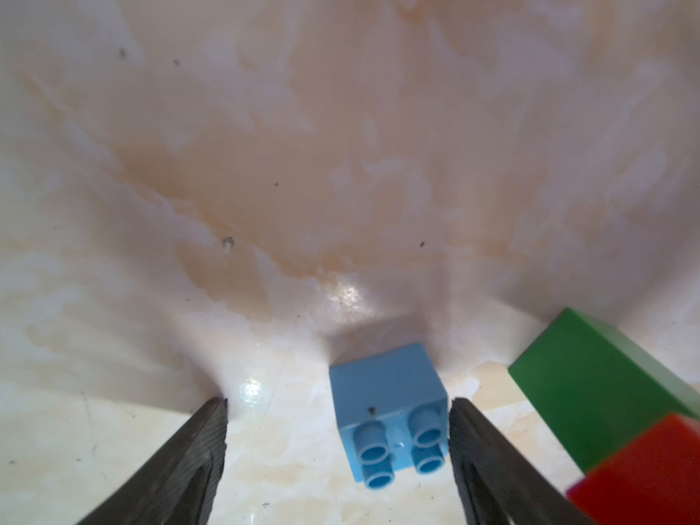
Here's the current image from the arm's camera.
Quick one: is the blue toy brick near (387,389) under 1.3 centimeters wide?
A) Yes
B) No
B)
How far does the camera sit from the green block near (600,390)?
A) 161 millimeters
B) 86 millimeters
B)
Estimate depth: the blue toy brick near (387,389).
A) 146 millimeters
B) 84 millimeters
B)
